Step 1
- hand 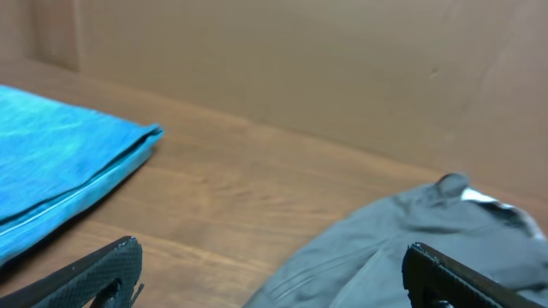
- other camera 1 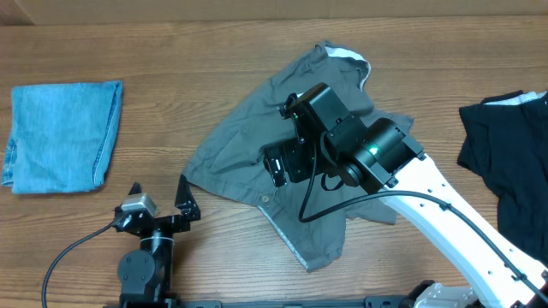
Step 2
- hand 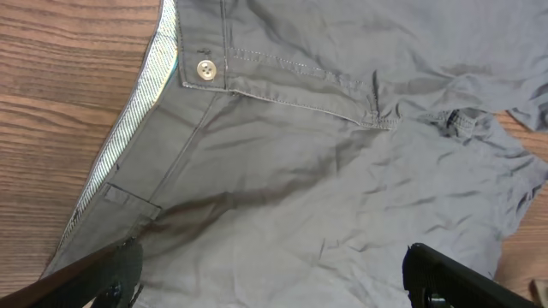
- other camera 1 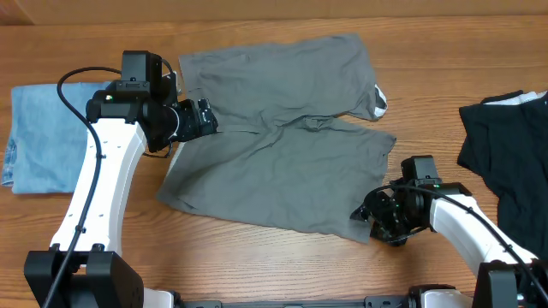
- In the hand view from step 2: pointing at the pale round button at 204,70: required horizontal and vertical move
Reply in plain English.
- 5.8 cm left and 3.4 cm up, then it's aligned.
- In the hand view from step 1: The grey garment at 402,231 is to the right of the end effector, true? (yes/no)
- yes
